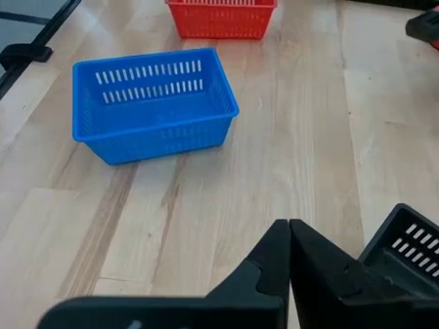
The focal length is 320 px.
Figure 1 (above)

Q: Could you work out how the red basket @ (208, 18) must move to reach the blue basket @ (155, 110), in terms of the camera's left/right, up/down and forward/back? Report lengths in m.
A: Left 0.052 meters, then down 0.140 meters, then back 0.062 meters
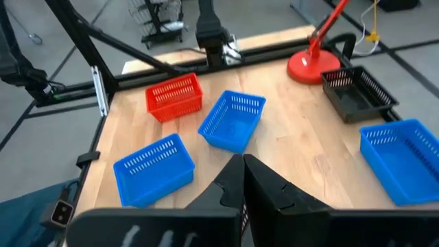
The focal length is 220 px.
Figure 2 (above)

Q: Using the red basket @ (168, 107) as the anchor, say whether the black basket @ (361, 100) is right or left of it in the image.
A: Right
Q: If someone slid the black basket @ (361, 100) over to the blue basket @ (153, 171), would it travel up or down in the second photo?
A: Down
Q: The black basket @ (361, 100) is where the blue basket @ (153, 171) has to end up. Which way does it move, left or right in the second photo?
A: Right
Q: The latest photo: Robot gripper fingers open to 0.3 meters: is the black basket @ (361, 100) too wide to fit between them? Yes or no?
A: No
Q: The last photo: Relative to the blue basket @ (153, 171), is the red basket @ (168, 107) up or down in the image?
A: Up
